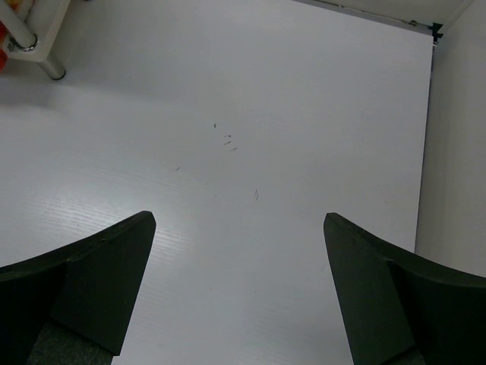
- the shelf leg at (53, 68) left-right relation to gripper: Left.
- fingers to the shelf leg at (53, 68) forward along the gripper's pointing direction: 12.9 in.
